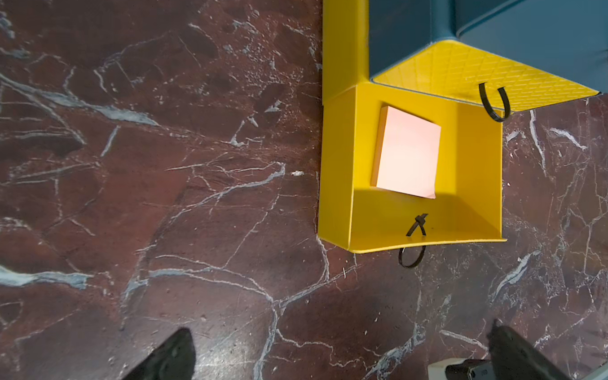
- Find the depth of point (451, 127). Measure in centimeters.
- about 34.0cm
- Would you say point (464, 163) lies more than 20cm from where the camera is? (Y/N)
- Y
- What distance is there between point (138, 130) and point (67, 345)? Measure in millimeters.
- about 133mm
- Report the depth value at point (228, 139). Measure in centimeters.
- about 24.9cm
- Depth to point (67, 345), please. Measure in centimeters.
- about 21.4cm
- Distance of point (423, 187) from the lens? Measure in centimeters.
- about 31.0cm
